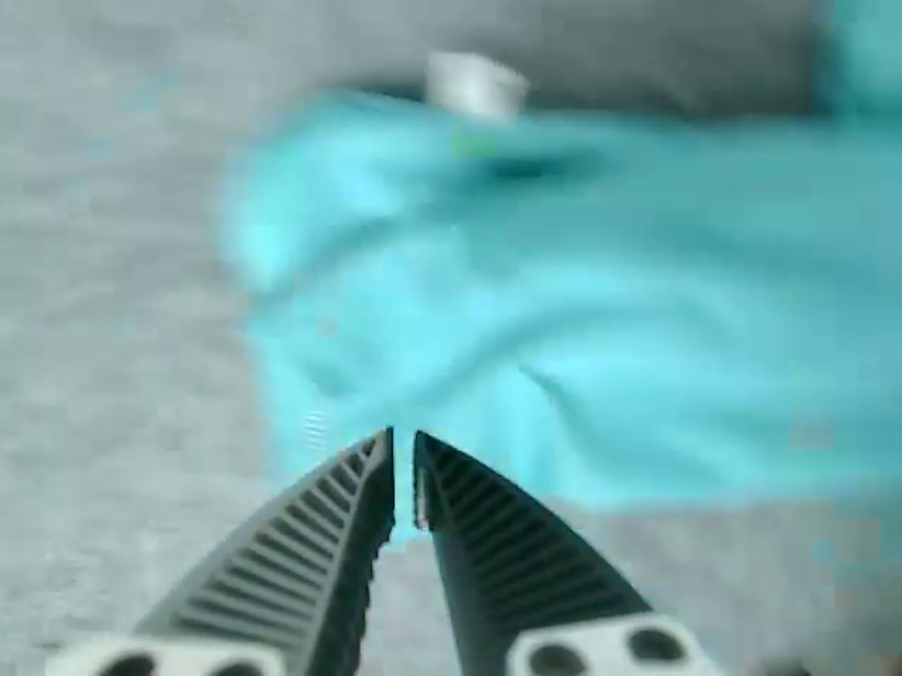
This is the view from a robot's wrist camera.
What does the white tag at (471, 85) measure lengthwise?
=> 0.027 m.
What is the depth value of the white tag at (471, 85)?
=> 0.175 m.
